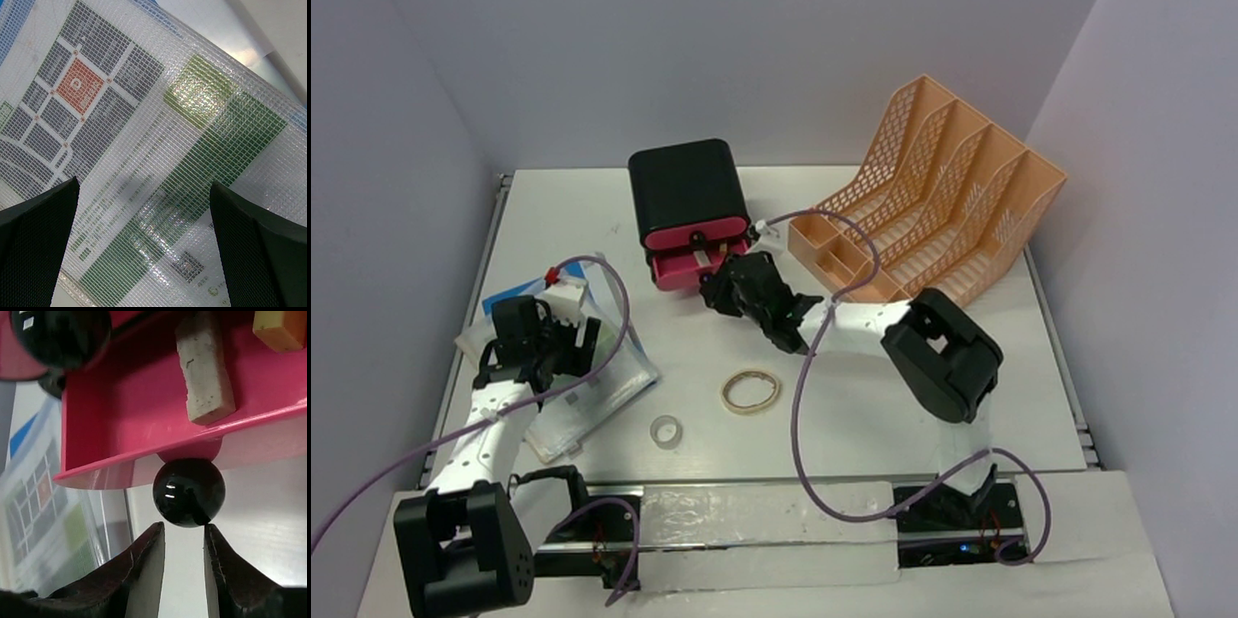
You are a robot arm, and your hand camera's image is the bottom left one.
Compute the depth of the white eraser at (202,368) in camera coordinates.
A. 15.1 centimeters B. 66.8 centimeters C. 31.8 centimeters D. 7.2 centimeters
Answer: A.
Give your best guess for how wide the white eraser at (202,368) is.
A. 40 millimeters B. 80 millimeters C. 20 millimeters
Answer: C.
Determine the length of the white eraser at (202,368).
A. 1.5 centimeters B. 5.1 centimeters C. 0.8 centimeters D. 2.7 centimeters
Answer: B.
